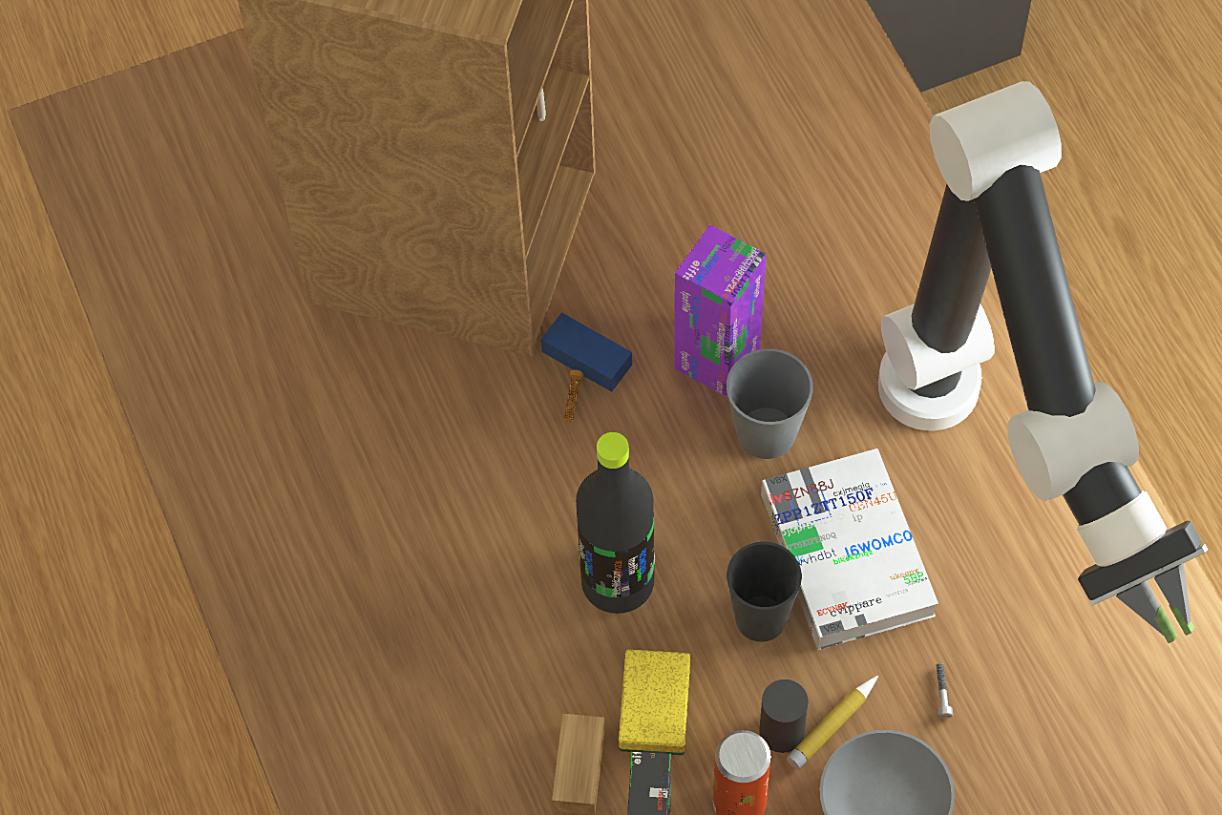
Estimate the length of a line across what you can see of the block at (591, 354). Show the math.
Real size ≈ 9.8 cm
Endpoints: (548, 330), (624, 373)
Apparent size = √((624 - 548)² + (373 - 330)²) = 87 px
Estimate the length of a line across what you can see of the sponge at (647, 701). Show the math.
Real size ≈ 6.5 cm
Endpoints: (622, 700), (687, 704)
Apparent size = √((687 - 622)² + (704 - 700)²) = 65 px
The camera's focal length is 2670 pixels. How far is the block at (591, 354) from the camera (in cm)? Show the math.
Distance = focal length × real size / apparent size = 2670 × 9.8 / 87 = 300.8 cm
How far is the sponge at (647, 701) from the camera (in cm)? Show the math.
Distance = focal length × real size / apparent size = 2670 × 6.5 / 65 = 267.0 cm
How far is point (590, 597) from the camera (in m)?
2.75
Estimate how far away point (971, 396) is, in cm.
282.9
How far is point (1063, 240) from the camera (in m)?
3.76
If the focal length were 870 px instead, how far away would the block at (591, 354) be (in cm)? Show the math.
Distance = focal length × real size / apparent size = 870 × 9.8 / 87 = 98.0 cm
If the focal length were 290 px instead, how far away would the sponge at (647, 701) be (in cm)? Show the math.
Distance = focal length × real size / apparent size = 290 × 6.5 / 65 = 29.0 cm
